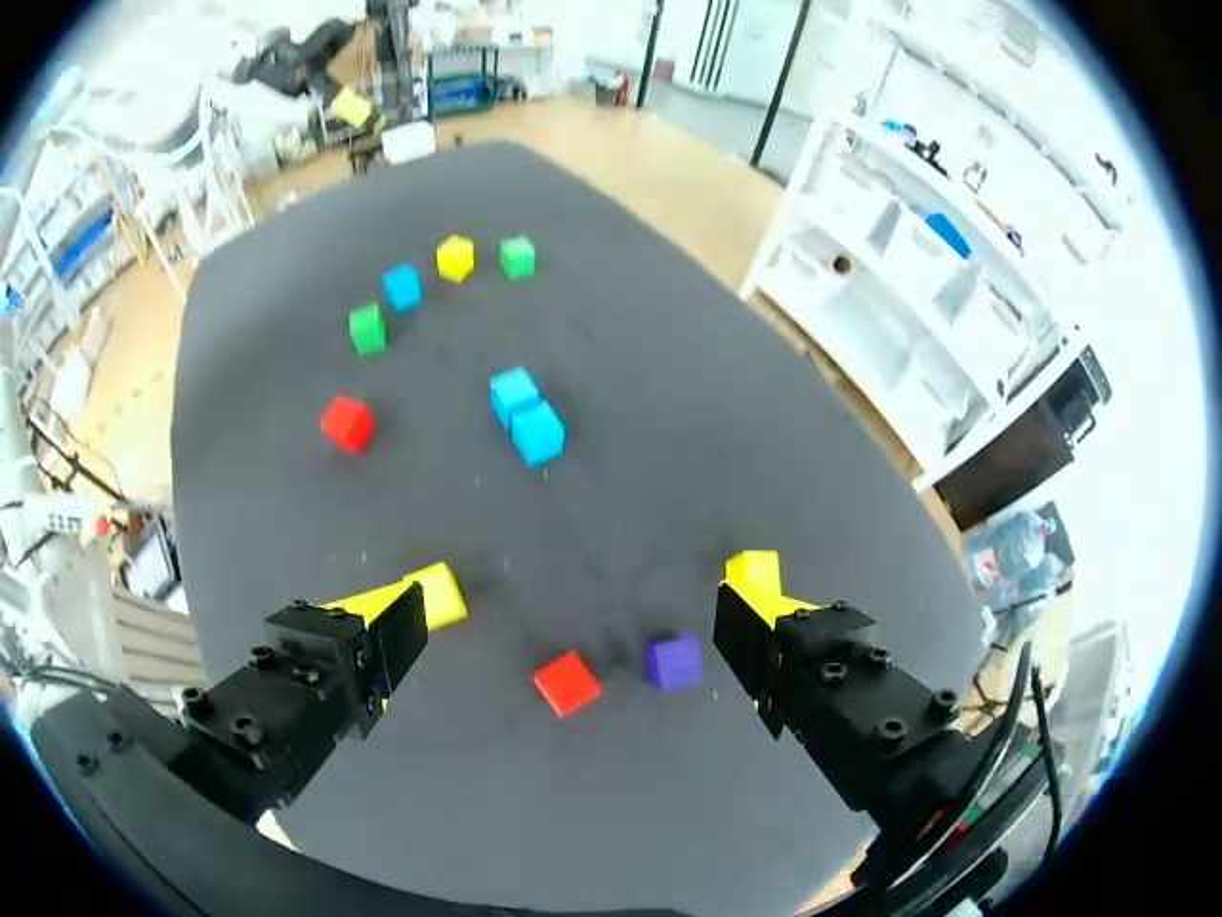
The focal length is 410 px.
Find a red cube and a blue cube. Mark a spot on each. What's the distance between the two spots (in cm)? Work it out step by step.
Red cube: pixel (346, 425), depth ~ 27.7 cm
Blue cube: pixel (537, 428), depth ~ 29.4 cm
Difference in the image plane ~ 15.2 cm
Depth difference = 29.4 - 27.7 = 1.7 cm
Total distance = sqrt(difference in the image plane**2 + depth difference**2) = sqrt(15.2**2 + 1.7**2) = 15.3 cm
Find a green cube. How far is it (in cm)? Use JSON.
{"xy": [367, 325], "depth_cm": 33.0}
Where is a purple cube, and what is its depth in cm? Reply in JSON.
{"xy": [673, 660], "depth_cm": 22.2}
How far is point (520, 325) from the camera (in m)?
0.386
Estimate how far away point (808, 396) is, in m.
0.388
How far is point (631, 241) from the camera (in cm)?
48.3
